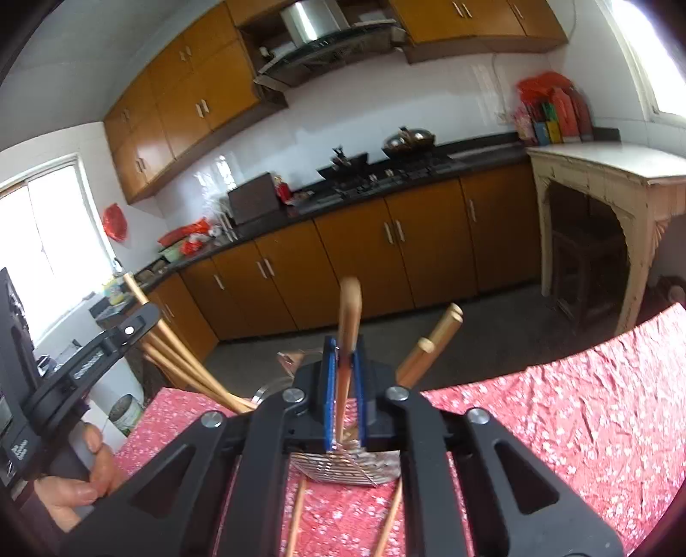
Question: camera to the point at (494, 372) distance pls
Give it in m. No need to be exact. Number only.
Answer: 0.92

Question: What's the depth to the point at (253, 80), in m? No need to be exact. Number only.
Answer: 1.14

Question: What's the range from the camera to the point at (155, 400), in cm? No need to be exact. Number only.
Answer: 50

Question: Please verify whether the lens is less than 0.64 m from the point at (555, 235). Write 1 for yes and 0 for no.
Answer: 0

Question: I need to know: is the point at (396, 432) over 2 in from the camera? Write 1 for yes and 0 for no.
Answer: 1

